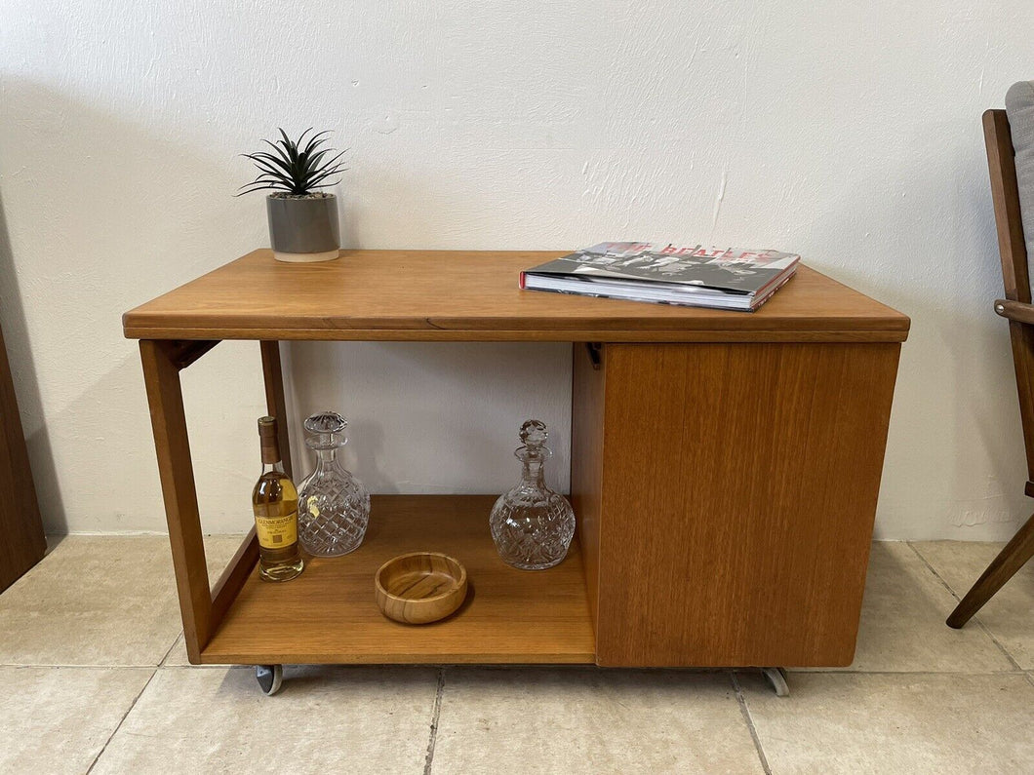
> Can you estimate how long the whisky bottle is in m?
0.23
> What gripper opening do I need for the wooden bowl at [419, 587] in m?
0.12
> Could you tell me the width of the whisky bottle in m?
0.06
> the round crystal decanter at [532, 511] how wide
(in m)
0.12
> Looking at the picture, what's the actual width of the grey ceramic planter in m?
0.11
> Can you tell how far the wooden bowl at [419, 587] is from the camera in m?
1.52
